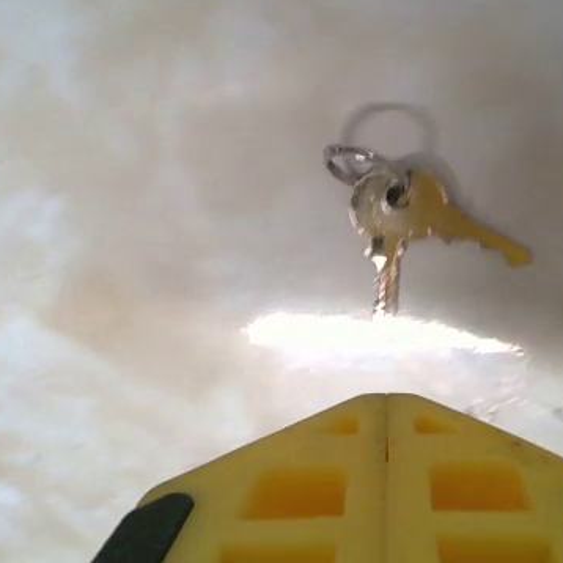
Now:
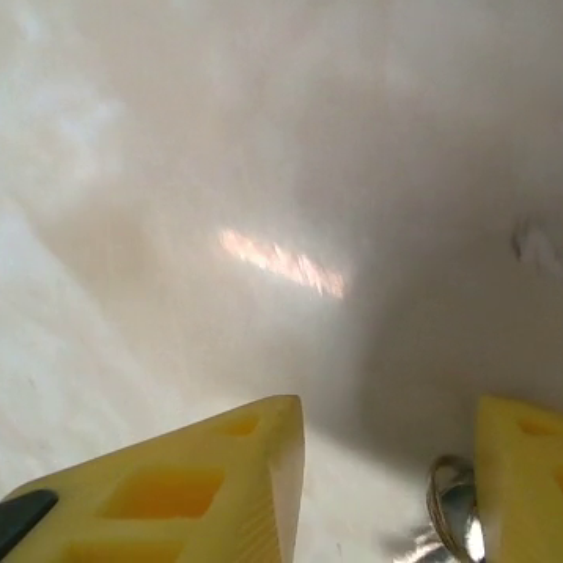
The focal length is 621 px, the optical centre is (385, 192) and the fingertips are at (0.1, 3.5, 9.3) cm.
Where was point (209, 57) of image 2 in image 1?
[109, 134]
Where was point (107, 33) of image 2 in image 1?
[34, 149]
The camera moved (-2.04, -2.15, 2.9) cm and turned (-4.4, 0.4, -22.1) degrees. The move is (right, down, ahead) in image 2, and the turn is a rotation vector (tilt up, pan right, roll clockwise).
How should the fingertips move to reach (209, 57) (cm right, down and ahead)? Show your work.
Match in image 1: (109, 134)
Lens distortion: small
Corrected for the turn = (109, 134) rotated by (4.4, -0.4, 22.1) degrees = (151, -17)
Disparity in y = -17 - 57 = -74 px
Pixels from centre = -17 - 192 = -209 px
Depth = (focal length * move down - pixels from centre * move ahead) / disparity = (621 * (-2.15) - (-209) * 2.9) / (-74) = (-1335.15 - (-606.1)) / (-74) = -729.05 / (-74) = 9.9 cm
Right of the camera = (x - centre x) * depth / focal length = (209 - 385) * 9.9 / 621 = -2.8 cm
Down from the camera = (y - centre y) * depth / focal length = (57 - 192) * 9.9 / 621 = -2.2 cm
Offset = (right, down, depth) - fingertips = (-2.8, -2.2, 9.9) - (0.1, 3.5, 9.3) = (-2.9, -5.7, 0.6) cm
Between the fingers? no
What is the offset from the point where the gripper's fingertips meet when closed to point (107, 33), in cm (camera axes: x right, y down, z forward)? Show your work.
Match in image 1: (34, 149)
Lens distortion: small
Corrected for the turn = (34, 149) rotated by (4.4, -0.4, 22.1) degrees = (75, -31)
Disparity in y = -31 - 33 = -64 px
Pixels from centre = -31 - 192 = -223 px
Depth = (focal length * move down - pixels from centre * move ahead) / disparity = (621 * (-2.15) - (-223) * 2.9) / (-64) = (-1335.15 - (-646.7)) / (-64) = -688.45 / (-64) = 10.8 cm
Right of the camera = (x - centre x) * depth / focal length = (107 - 385) * 10.8 / 621 = -4.8 cm
Down from the camera = (y - centre y) * depth / focal length = (33 - 192) * 10.8 / 621 = -2.8 cm
Offset = (right, down, depth) - fingertips = (-4.8, -2.8, 10.8) - (0.1, 3.5, 9.3) = (-4.9, -6.3, 1.5) cm
Between the fingers? no
